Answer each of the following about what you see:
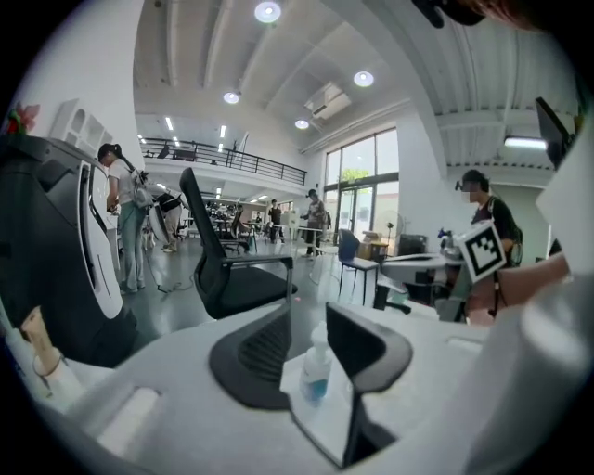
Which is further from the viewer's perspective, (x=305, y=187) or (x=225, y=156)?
(x=305, y=187)

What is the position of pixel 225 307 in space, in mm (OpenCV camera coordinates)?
(-320, 300, 500)

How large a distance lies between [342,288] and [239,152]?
223.49 inches

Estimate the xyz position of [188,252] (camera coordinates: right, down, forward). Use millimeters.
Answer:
(-2416, 370, 2468)

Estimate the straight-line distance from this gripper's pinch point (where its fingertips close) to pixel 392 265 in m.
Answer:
0.162

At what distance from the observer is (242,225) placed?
308.0 cm

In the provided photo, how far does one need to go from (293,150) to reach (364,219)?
435.5 cm

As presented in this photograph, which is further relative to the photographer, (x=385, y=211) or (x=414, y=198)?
(x=385, y=211)

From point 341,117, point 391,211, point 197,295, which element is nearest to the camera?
point 197,295

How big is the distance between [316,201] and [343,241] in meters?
1.609

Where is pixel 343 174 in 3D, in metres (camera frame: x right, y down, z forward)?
(1.625, -2.434, 5.257)

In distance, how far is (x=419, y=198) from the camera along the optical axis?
298.2 cm

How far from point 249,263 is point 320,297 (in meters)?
1.259

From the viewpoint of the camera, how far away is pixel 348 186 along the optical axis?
5058mm

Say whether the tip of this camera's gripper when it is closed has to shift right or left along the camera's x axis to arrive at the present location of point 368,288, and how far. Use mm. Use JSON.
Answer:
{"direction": "right", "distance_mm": 965}

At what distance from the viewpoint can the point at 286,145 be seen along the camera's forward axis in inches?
220.00

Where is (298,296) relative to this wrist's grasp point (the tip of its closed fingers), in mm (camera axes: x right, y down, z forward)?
(-65, 653, 1428)

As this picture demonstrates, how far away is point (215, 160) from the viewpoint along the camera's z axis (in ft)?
13.773

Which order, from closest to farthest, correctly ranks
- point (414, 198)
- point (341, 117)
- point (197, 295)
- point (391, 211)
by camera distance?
point (197, 295), point (414, 198), point (391, 211), point (341, 117)

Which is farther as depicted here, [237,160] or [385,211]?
[237,160]

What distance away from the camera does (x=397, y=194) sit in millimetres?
3710

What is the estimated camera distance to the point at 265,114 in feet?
15.232

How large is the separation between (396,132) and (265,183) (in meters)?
4.911

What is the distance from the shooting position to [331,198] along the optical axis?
224.75 inches

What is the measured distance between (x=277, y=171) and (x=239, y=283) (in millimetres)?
5775

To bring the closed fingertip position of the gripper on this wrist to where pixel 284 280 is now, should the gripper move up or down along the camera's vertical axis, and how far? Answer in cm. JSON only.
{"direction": "down", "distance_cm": 24.1}

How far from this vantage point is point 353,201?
4.975 metres
